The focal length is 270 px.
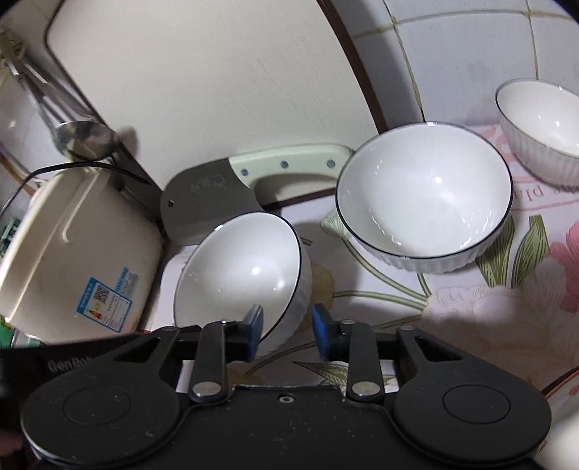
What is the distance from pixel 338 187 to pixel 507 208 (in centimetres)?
11.2

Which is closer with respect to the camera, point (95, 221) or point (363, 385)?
point (363, 385)

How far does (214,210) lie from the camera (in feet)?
0.932

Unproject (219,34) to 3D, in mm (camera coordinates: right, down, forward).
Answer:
(-52, -170, 158)

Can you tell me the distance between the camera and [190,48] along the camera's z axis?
169 millimetres

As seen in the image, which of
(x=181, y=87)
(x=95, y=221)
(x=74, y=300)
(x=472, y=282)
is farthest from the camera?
(x=95, y=221)

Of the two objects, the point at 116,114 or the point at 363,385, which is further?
the point at 116,114

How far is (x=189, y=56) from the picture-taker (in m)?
0.175

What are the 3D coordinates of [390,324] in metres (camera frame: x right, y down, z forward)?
(0.072, 0.051, 0.169)

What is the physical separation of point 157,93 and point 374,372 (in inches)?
10.84

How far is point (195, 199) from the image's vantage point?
284mm

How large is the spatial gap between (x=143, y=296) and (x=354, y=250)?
0.262 m

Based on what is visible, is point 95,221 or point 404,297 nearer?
point 404,297

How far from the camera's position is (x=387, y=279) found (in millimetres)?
188

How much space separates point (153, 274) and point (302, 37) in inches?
12.63

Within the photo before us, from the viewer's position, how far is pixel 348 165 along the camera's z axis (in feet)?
0.612

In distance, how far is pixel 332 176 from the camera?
222 millimetres

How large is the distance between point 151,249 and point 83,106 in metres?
0.220

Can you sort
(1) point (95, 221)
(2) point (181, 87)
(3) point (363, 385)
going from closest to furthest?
(3) point (363, 385), (2) point (181, 87), (1) point (95, 221)

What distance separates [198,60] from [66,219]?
21.5 centimetres

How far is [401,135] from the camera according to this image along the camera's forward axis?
0.179 meters

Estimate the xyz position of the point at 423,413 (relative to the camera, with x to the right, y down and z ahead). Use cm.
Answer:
(3.0, 3.6, 4.5)

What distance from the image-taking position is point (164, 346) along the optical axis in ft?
0.245
